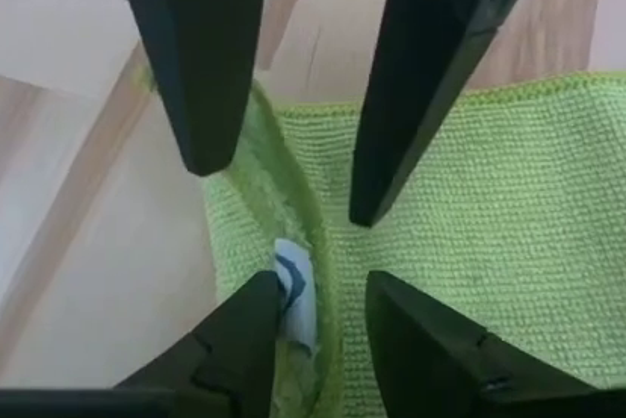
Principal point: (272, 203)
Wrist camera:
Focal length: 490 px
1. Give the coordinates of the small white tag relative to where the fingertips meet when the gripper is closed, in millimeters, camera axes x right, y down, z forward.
(-6, -5, 11)
